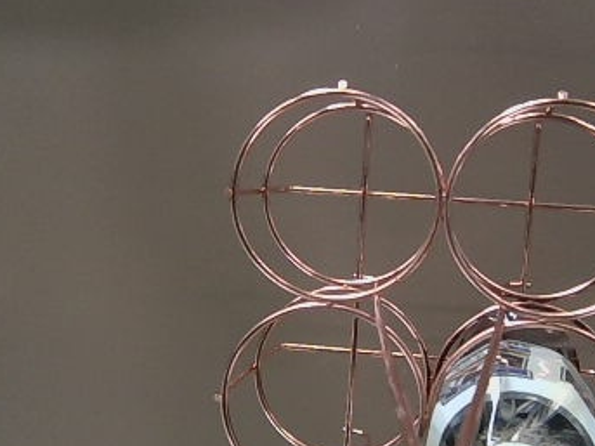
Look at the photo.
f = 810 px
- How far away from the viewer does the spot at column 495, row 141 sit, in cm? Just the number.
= 53.7
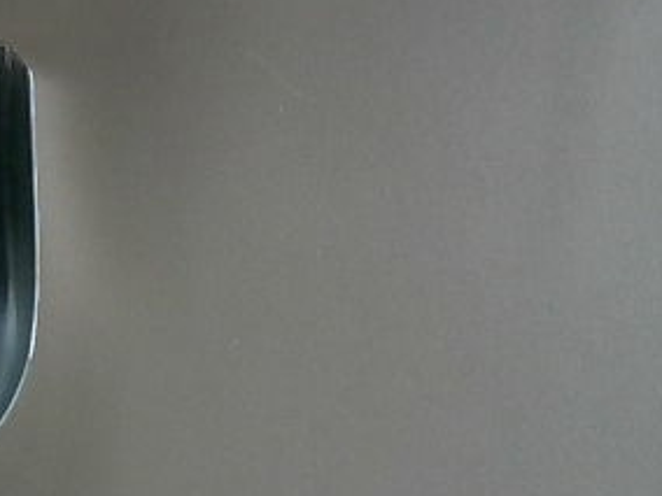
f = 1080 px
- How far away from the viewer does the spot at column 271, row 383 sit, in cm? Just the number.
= 35.6
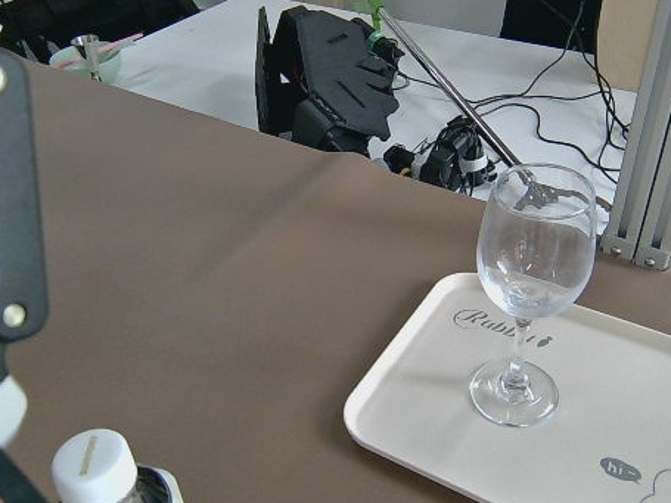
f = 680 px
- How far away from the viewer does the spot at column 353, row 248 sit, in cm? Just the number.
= 72.0
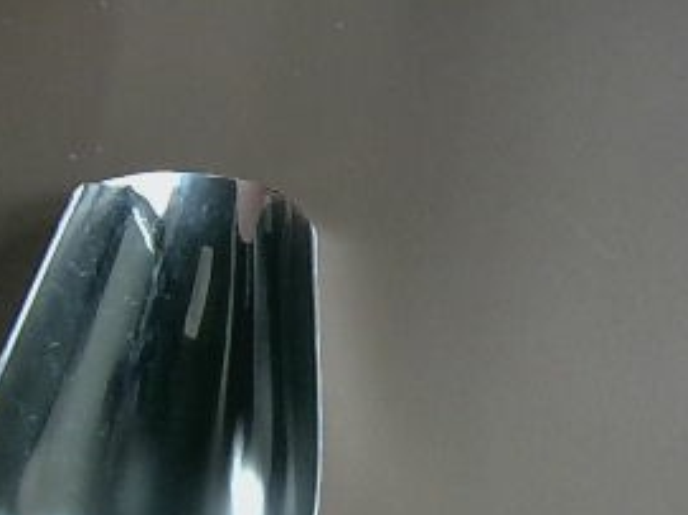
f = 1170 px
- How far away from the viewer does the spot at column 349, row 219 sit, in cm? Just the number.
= 35.6
